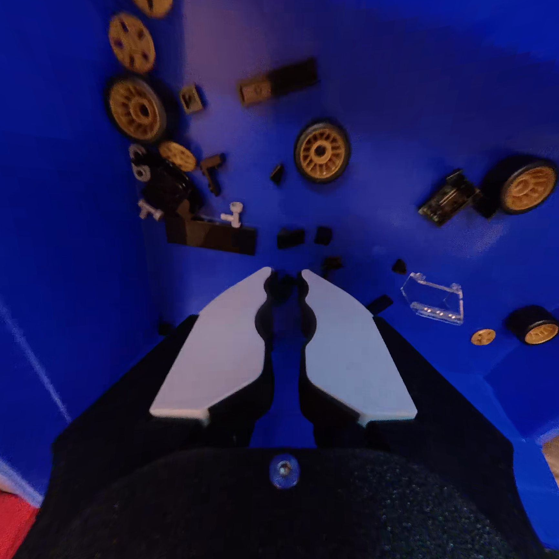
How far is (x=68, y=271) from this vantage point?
105 millimetres

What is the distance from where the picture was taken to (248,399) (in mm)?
68

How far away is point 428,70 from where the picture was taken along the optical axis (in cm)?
10.4

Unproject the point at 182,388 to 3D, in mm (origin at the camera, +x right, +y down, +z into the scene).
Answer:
(-25, 29, 68)

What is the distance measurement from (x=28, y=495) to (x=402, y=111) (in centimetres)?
22.6

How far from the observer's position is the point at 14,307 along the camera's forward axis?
87mm

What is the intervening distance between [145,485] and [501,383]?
248 mm

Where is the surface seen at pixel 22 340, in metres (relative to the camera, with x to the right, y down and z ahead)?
(-0.088, 0.021, 0.092)

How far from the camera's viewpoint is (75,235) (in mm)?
105

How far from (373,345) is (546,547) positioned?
176mm

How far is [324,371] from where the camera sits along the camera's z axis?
72 millimetres

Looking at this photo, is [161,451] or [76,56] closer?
[161,451]

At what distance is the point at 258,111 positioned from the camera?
115mm

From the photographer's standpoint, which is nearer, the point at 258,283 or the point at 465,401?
the point at 465,401

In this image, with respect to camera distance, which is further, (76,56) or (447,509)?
(76,56)

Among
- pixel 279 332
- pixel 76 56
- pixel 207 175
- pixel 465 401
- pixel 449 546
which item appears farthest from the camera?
pixel 279 332

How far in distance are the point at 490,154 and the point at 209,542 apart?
0.543ft

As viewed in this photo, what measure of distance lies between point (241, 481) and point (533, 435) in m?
0.227

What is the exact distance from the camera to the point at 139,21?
99 mm

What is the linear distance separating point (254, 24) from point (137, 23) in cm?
4.1

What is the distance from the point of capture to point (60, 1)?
8.4cm

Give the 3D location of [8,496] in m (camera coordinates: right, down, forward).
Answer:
(-0.234, 0.189, 0.227)

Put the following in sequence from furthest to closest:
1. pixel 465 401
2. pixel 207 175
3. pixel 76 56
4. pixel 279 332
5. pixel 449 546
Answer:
pixel 279 332 > pixel 207 175 > pixel 76 56 > pixel 465 401 > pixel 449 546
